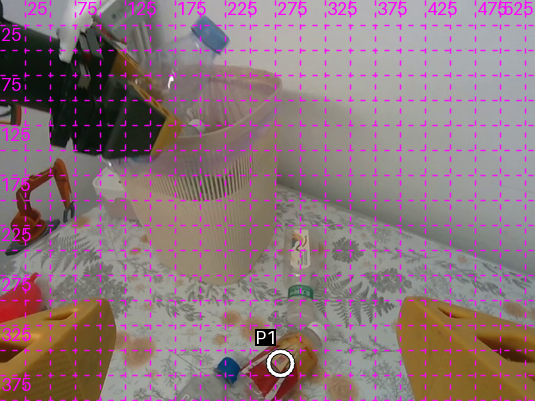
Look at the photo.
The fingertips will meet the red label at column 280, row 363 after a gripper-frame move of 3.1 cm right, 30.8 cm down and 21.7 cm forward.
